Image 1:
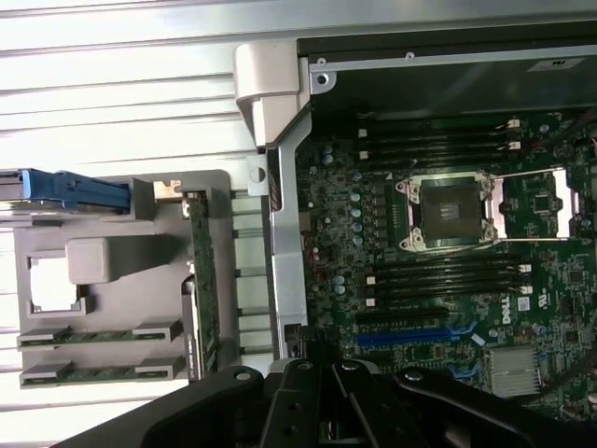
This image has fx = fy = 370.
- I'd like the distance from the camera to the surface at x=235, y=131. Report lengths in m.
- 0.371 meters
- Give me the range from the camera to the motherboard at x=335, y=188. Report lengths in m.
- 0.353 meters
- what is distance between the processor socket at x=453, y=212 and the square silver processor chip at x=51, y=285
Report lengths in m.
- 0.393 meters
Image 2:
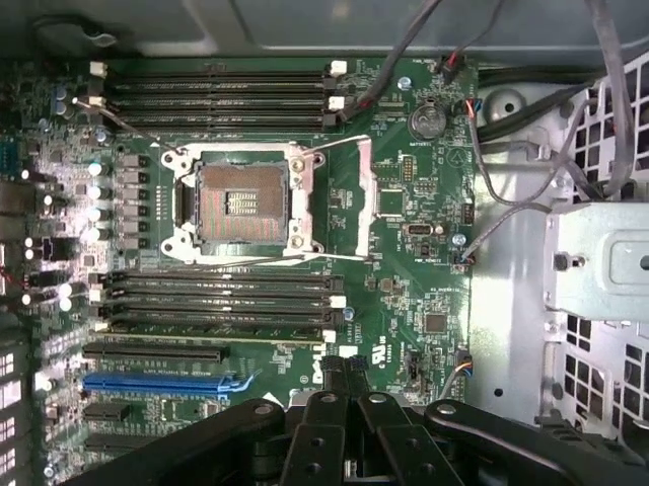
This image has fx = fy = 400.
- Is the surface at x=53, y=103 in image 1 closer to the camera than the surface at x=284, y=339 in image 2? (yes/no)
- no
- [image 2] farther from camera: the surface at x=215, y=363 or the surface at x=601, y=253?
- the surface at x=215, y=363
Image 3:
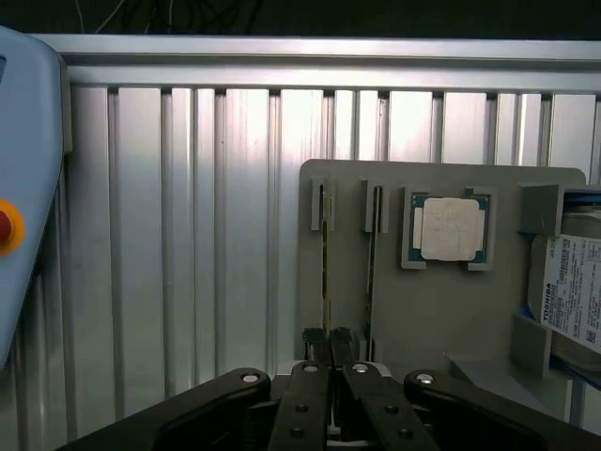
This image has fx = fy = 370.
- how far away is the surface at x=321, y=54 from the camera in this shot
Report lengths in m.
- 0.267 meters
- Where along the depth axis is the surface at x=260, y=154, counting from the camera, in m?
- 0.274 meters
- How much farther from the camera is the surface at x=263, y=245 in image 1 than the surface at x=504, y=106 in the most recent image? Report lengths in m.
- 0.102 meters
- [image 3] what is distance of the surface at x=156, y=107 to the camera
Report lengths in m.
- 0.272 meters
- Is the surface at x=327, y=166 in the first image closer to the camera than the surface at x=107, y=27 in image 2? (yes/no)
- no
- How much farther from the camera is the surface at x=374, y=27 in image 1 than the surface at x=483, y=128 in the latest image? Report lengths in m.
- 0.095 meters
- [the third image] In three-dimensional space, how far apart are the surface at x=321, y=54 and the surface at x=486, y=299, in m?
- 0.216 meters
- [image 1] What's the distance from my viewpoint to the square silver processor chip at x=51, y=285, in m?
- 0.351 meters
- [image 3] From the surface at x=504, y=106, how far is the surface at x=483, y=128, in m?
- 0.022 meters
